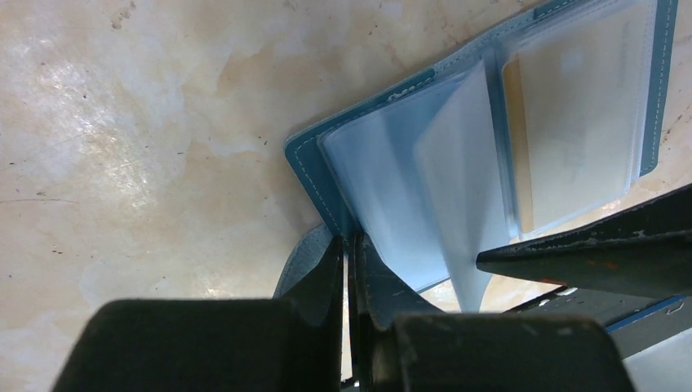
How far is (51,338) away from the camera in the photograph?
0.137 metres

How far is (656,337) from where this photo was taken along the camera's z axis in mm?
286

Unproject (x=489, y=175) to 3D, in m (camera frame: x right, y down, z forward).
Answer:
(0.057, -0.008, 0.147)

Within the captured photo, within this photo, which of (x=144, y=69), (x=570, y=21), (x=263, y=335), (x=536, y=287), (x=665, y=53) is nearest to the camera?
(x=263, y=335)

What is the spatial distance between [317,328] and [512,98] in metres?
0.121

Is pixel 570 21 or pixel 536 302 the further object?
pixel 536 302

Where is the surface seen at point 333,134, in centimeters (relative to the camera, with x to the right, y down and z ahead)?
(-0.6, -2.1, 12.1)

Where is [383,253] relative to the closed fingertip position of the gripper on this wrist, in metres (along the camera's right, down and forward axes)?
(0.014, 0.005, 0.002)

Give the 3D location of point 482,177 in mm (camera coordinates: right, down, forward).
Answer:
(54, -8, 146)

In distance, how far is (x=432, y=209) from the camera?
0.146 meters

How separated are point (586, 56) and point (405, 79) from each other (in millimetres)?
70

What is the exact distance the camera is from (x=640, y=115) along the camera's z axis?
6.07 inches

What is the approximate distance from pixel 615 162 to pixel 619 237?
0.279 feet

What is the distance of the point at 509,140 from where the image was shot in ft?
0.458

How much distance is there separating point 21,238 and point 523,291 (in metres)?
0.239

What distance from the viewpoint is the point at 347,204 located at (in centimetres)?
13.7

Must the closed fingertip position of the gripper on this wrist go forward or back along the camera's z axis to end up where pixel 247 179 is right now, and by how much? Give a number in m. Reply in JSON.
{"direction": "back", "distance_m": 0.022}

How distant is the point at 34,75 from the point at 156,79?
0.098 ft

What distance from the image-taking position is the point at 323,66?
11.5 centimetres

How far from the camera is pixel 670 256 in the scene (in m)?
0.088

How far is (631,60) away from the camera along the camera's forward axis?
0.454ft

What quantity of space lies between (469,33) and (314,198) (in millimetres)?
81

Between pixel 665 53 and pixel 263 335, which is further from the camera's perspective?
pixel 665 53

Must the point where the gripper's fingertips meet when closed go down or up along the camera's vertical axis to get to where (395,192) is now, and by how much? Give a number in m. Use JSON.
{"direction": "up", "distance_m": 0.021}

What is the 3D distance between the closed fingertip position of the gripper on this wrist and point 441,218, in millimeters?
39

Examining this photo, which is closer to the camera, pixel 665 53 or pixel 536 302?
pixel 665 53

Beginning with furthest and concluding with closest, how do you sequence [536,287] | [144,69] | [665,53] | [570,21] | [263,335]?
[536,287] > [665,53] > [570,21] > [144,69] > [263,335]
